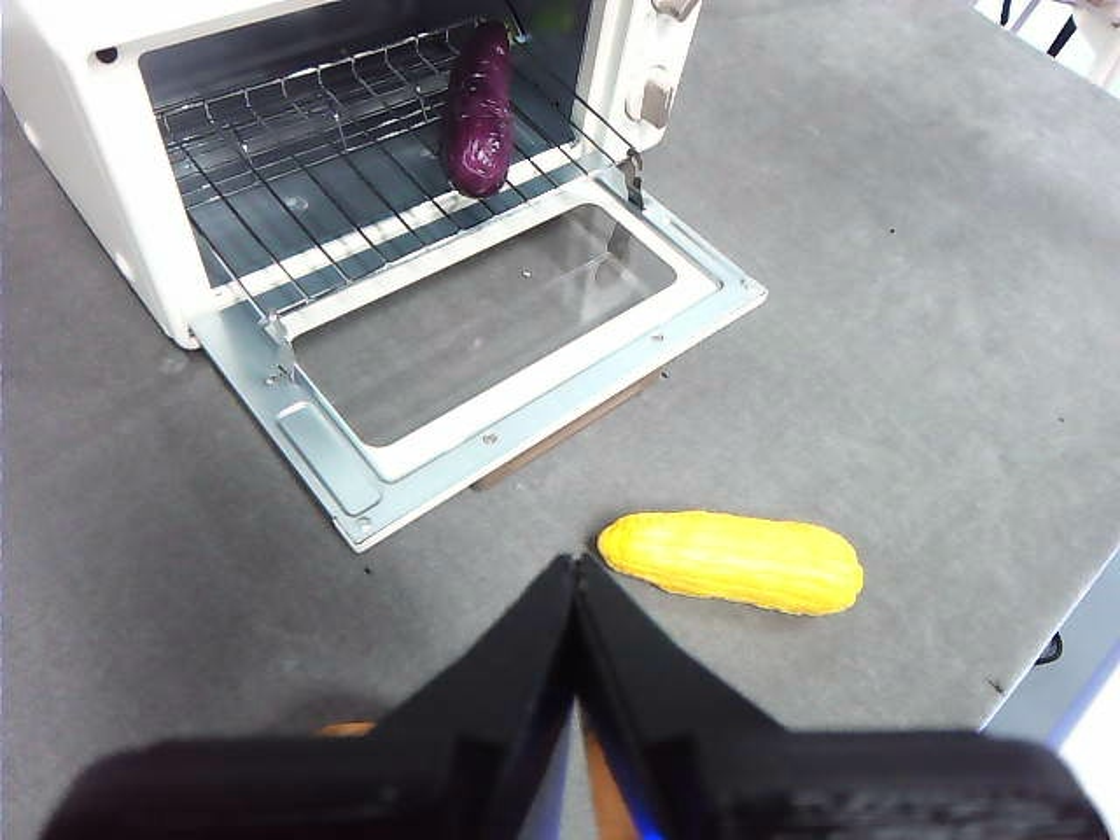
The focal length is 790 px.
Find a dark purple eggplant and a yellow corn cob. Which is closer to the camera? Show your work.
Dark purple eggplant: at (478, 116), depth ≈ 47.6 cm
Yellow corn cob: at (732, 559), depth ≈ 39.2 cm
Depths: 39.2 < 47.6
Answer: yellow corn cob
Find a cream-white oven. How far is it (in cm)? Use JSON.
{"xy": [70, 104], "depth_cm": 31.8}
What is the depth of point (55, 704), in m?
0.347
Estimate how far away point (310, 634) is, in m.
0.380
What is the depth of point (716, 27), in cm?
74.6
